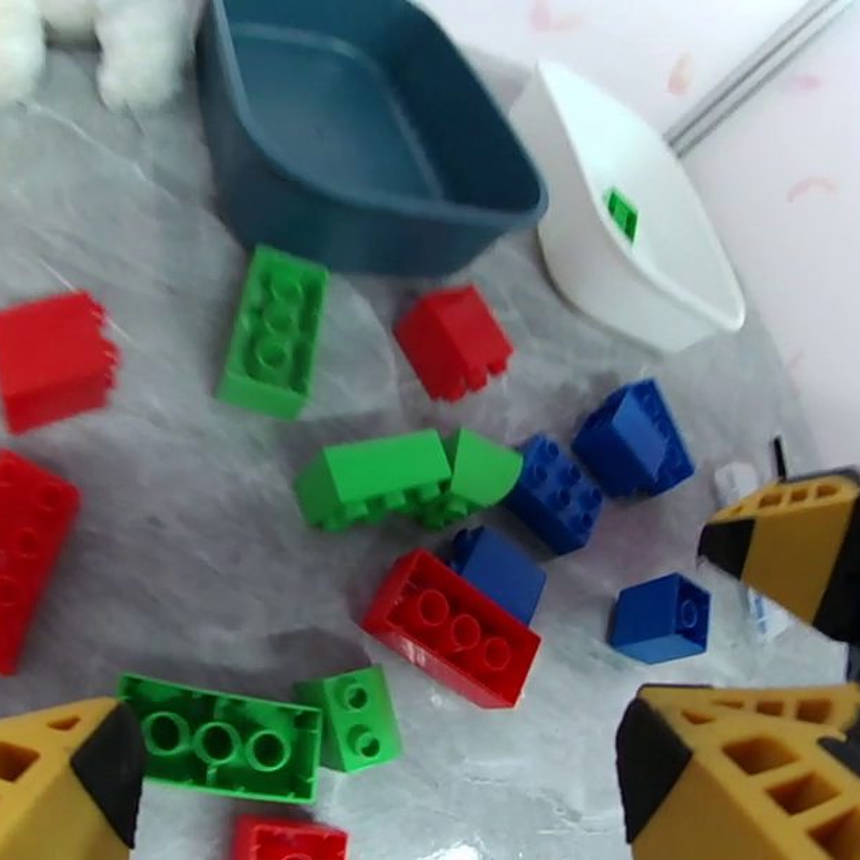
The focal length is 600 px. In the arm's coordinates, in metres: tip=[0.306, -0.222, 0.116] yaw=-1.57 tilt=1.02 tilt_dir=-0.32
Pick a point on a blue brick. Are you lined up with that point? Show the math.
Blue brick: at (661, 616)
Spot straight below the gripper: (250, 722)
Gap right in the picture ≈ 0.179 m
Gap up in the picture ≈ 0.040 m
Picture right, in the arm's axes = (cos(yaw), sin(yaw)) = (cos(-1.57), sin(-1.57)) = (0.001, -1.000)
Picture up, in the arm's axes = (-sin(yaw), cos(yaw)) = (1.000, 0.001)
Move = gap right × picture right + gap up × picture up = 0.179 × (0.001, -1.000) + 0.040 × (1.000, 0.001) = (0.040, -0.179) m
Target = tip + move = (0.306, -0.222) + (0.040, -0.179) = (0.346, -0.401) m
Length of the move = √(0.040² + (-0.179)²) = 0.183 m
Lined up (within 0.02 m)? 0.183 ≥ 0.02, so no
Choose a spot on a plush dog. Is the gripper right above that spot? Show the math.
Plush dog: at (143, 34)
Spot straight below the gripper: (250, 722)
Gap right in the picture ≈ -0.105 m
Gap up in the picture ≈ 0.282 m
Picture right, in the arm's axes = (cos(yaw), sin(yaw)) = (cos(-1.57), sin(-1.57)) = (0.001, -1.000)
Picture up, in the arm's axes = (-sin(yaw), cos(yaw)) = (1.000, 0.001)
Move = gap right × picture right + gap up × picture up = -0.105 × (0.001, -1.000) + 0.282 × (1.000, 0.001) = (0.282, 0.105) m
Target = tip + move = (0.306, -0.222) + (0.282, 0.105) = (0.588, -0.117) m
Length of the move = √(0.282² + 0.105²) = 0.301 m
Lined up (within 0.02 m)? 0.301 ≥ 0.02, so no
